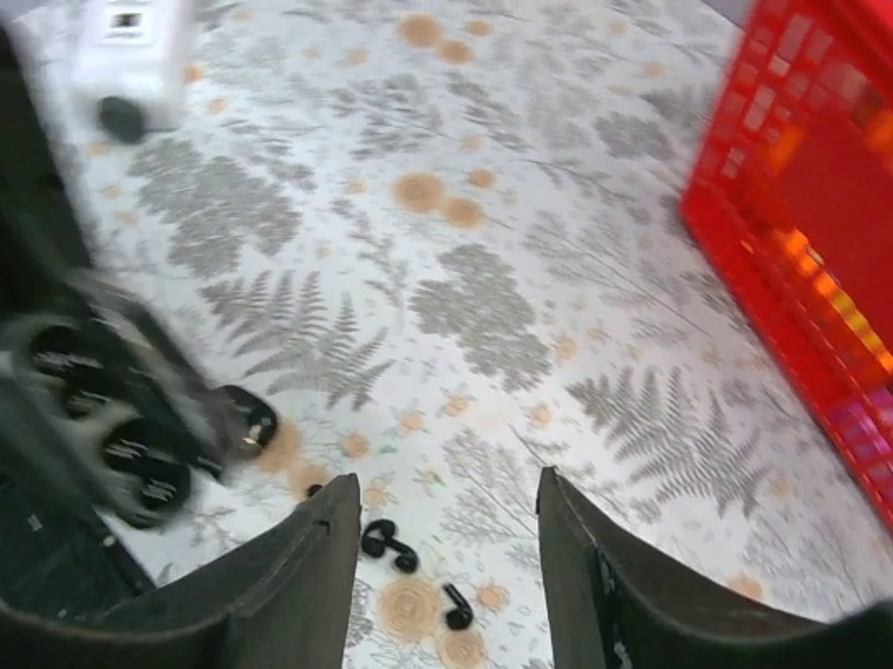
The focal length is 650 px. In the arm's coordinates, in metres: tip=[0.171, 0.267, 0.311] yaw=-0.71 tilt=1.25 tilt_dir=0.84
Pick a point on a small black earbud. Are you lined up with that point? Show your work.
Small black earbud: pixel (460, 618)
Going straight down, the gripper lands at: (429, 600)
Gap right in the picture: about 0.020 m
Gap up in the picture: about -0.011 m
Picture right, in the arm's axes = (cos(yaw), sin(yaw)) = (cos(-0.71), sin(-0.71)) = (0.758, -0.652)
Picture up, in the arm's axes = (-sin(yaw), cos(yaw)) = (0.652, 0.758)
Move = gap right * picture right + gap up * picture up = 0.020 * (0.758, -0.652) + (-0.011) * (0.652, 0.758) = (0.008, -0.021) m
Goal = tip + move = (0.171, 0.267) + (0.008, -0.021) = (0.179, 0.246) m
Distance to move = sqrt(0.008^2 + (-0.021)^2) = 0.022 m
Lined up (within 0.02 m)? 0.022 >= 0.02, so no
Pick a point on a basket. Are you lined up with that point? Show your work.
Basket: pixel (832, 203)
Going straight down, the gripper lands at: (429, 600)
Gap right in the picture: about 0.230 m
Gap up in the picture: about 0.211 m
Picture right, in the arm's axes = (cos(yaw), sin(yaw)) = (cos(-0.71), sin(-0.71)) = (0.758, -0.652)
Picture up, in the arm's axes = (-sin(yaw), cos(yaw)) = (0.652, 0.758)
Move = gap right * picture right + gap up * picture up = 0.230 * (0.758, -0.652) + 0.211 * (0.652, 0.758) = (0.312, 0.010) m
Goal = tip + move = (0.171, 0.267) + (0.312, 0.010) = (0.483, 0.277) m
Distance to move = sqrt(0.312^2 + 0.010^2) = 0.312 m
Lined up (within 0.02 m)? 0.312 >= 0.02, so no
